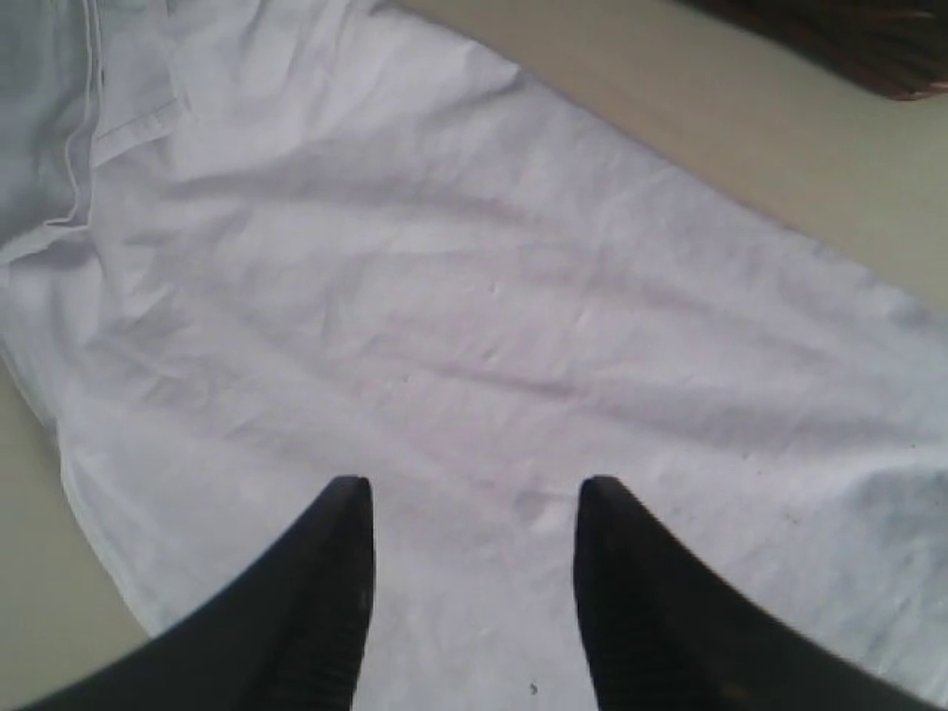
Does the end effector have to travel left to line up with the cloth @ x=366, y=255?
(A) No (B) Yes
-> (B) Yes
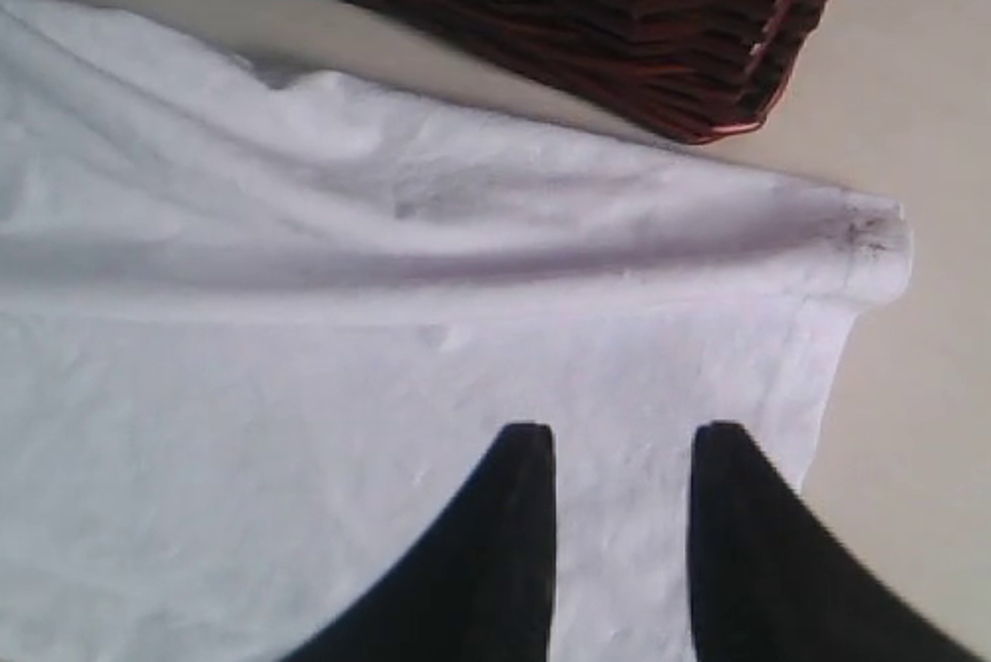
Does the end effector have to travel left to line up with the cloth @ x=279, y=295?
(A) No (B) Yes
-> (B) Yes
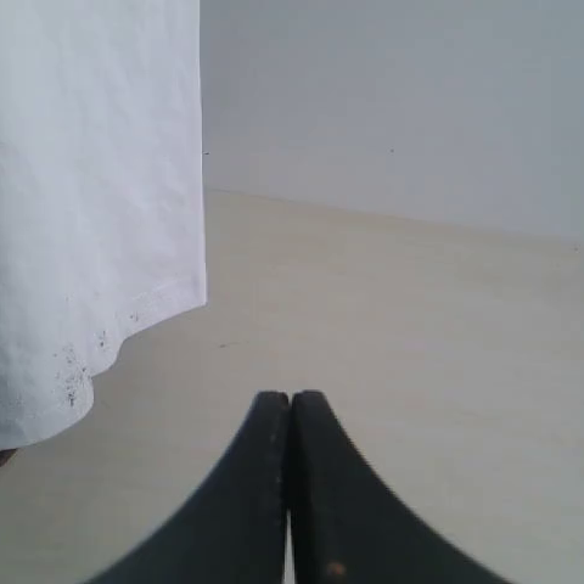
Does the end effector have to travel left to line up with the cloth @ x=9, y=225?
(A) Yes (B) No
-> (A) Yes
